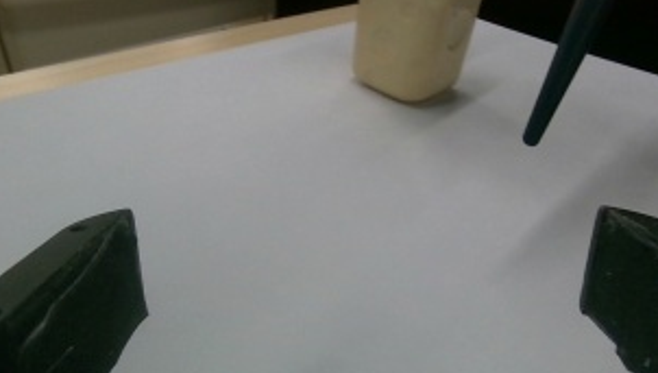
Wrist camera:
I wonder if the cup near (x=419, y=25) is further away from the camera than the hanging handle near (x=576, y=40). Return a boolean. true
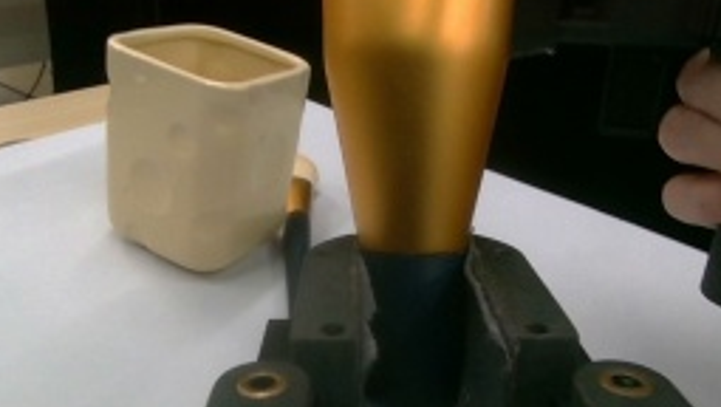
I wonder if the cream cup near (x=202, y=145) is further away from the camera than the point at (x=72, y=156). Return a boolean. false
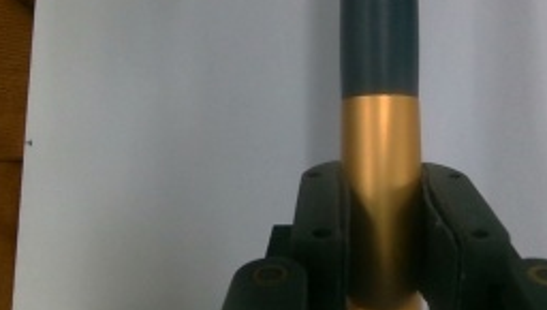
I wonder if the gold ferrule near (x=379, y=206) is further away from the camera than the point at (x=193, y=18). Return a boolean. false
